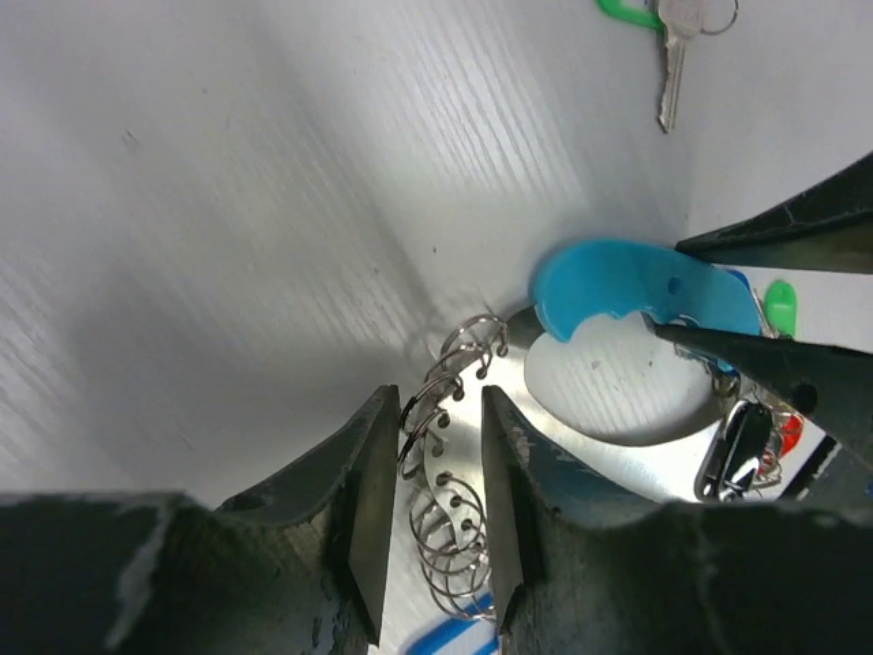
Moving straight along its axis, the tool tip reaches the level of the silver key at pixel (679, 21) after 115 millimetres.
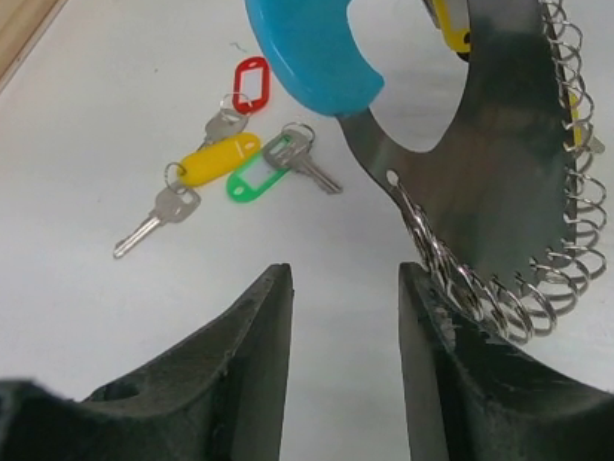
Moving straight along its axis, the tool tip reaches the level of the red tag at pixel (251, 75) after 205 millimetres.
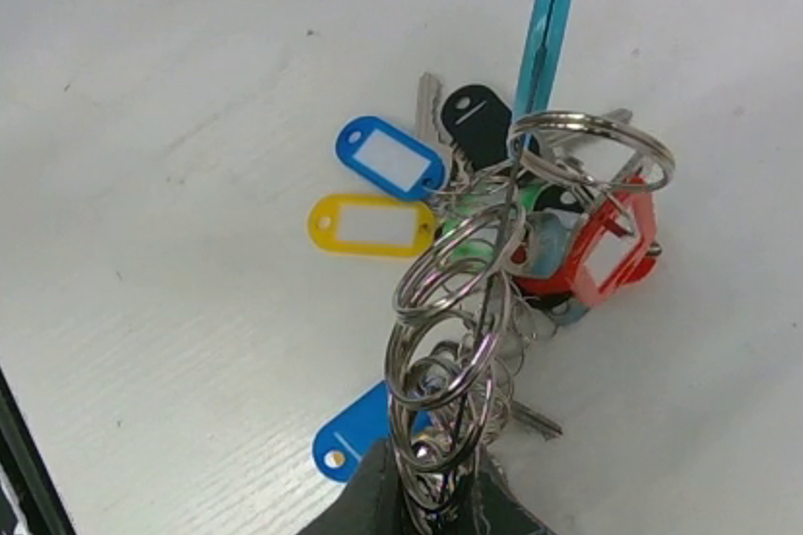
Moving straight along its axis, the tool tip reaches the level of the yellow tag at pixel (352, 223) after 136 millimetres.
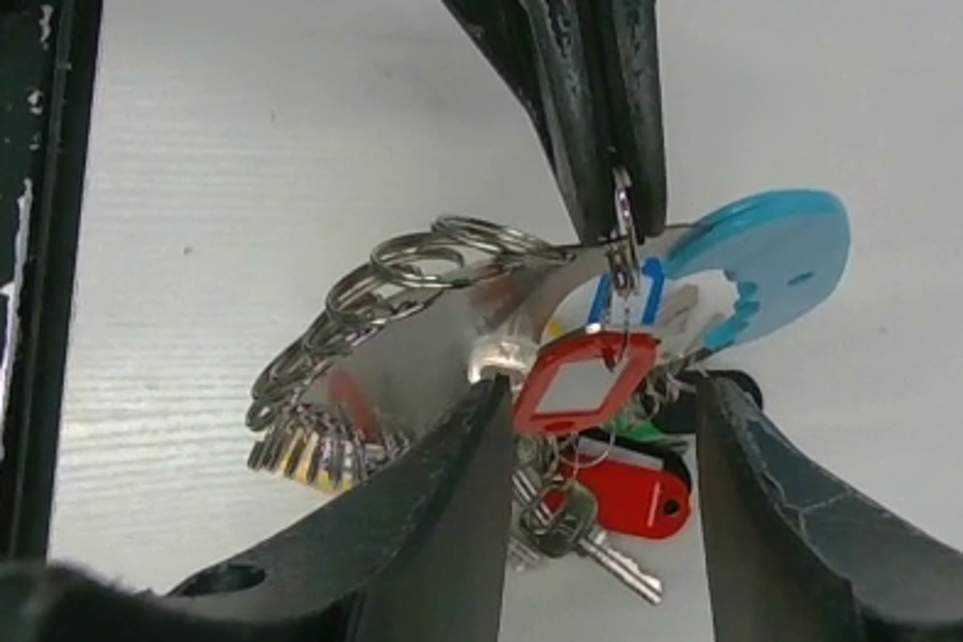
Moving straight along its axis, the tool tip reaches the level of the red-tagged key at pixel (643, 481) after 55 millimetres.
